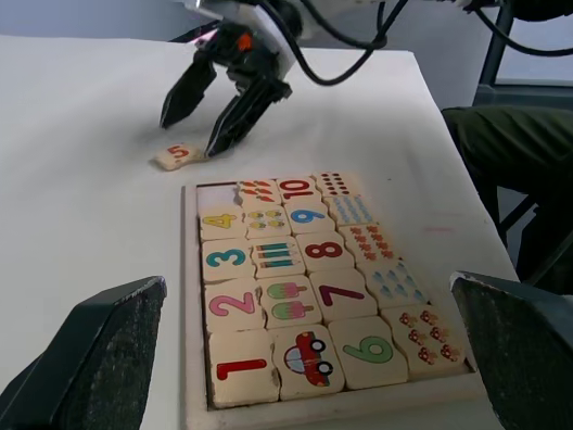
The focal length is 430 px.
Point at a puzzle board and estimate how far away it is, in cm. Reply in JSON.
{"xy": [314, 324], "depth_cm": 20.2}
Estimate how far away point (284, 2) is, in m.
0.33
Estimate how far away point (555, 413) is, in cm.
6.7
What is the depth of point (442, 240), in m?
0.26
